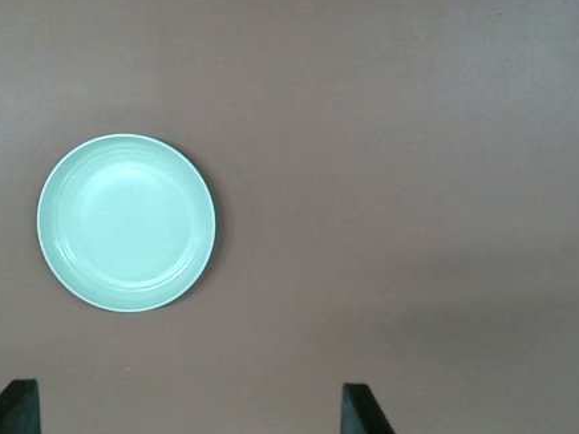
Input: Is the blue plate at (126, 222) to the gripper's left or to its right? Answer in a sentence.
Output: For the blue plate at (126, 222), it's left.
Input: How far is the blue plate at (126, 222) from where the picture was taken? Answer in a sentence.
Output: That's 58.6 cm.
